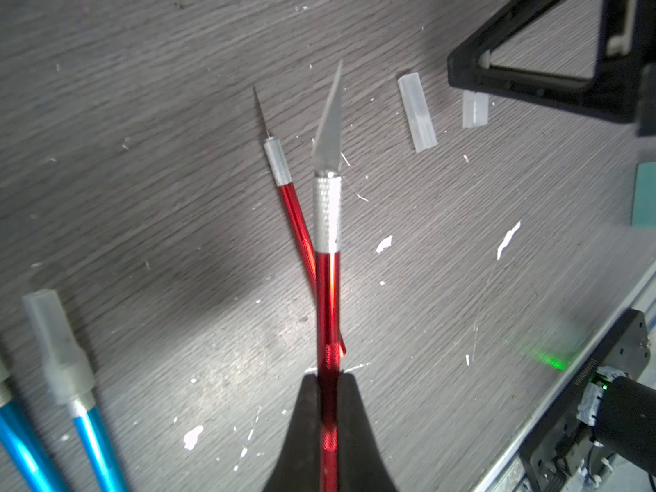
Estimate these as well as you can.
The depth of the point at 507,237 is 8.3 inches.
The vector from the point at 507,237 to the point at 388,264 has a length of 4.3 inches.
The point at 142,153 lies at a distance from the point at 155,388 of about 3.8 inches.
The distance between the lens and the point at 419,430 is 7.8 inches.
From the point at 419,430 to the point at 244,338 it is 5.7 inches.
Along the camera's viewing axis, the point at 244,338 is 5.4 inches out.
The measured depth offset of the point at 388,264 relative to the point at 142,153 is 2.3 inches.
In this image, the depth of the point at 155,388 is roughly 4.9 inches.
